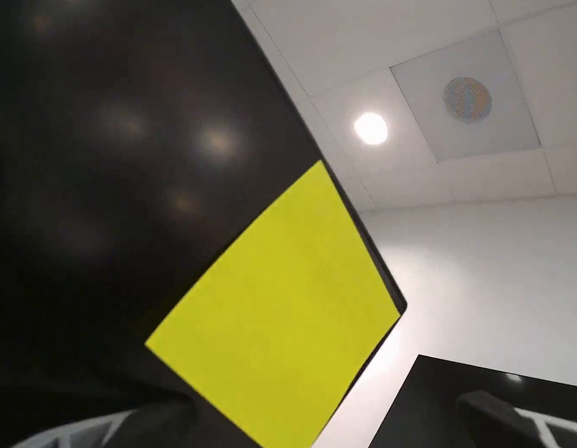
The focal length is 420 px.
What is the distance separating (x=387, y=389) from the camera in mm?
1662

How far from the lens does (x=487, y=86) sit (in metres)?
1.87

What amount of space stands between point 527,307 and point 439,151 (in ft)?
3.46

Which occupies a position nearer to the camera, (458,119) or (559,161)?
(559,161)

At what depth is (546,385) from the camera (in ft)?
3.69

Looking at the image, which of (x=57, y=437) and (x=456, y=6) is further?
(x=456, y=6)

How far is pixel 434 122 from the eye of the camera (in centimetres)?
219.3

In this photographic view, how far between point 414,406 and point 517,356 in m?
0.44

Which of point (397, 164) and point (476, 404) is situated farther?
point (397, 164)

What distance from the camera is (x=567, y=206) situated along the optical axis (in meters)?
1.86

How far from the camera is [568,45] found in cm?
151.4

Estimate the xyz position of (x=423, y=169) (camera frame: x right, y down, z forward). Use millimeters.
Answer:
(797, -343, 2458)

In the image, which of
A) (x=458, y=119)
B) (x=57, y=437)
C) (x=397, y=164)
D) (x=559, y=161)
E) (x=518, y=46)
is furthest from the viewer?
(x=397, y=164)

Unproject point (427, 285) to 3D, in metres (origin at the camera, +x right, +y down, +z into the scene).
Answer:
(0.699, 0.292, 2.029)

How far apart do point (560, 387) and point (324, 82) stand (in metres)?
2.04

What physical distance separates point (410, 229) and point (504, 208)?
57.3 centimetres

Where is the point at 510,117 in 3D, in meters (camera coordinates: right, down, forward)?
(1.029, -0.524, 1.884)

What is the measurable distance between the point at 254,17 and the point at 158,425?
108.19 inches

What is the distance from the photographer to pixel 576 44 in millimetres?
1488

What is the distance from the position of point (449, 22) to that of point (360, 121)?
843 millimetres

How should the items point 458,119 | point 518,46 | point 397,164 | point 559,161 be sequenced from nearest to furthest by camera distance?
point 518,46, point 559,161, point 458,119, point 397,164

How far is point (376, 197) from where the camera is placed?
293.1cm

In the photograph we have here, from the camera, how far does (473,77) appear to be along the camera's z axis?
74.33 inches
